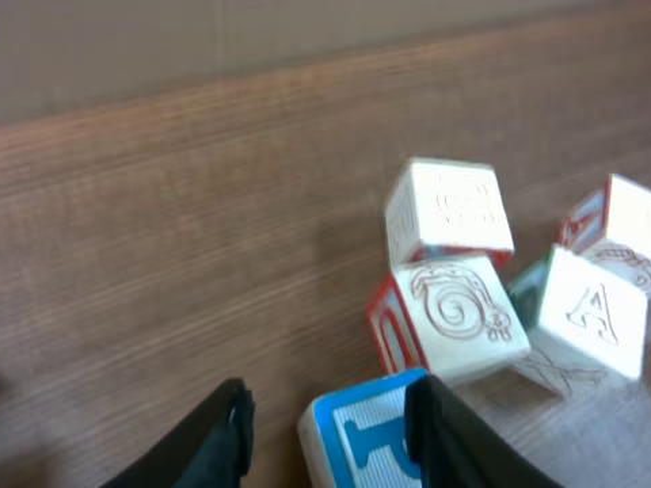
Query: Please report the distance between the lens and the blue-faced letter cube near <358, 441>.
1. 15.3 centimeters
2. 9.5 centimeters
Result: 2
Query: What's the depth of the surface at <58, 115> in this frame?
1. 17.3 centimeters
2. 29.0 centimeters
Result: 1
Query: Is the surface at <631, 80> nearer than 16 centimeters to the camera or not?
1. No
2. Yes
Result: 1
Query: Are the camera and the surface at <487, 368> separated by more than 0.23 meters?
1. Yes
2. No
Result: 2
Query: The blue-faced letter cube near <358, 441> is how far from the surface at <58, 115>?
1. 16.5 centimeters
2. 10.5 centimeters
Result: 1
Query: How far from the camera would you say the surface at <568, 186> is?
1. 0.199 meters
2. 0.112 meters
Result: 1
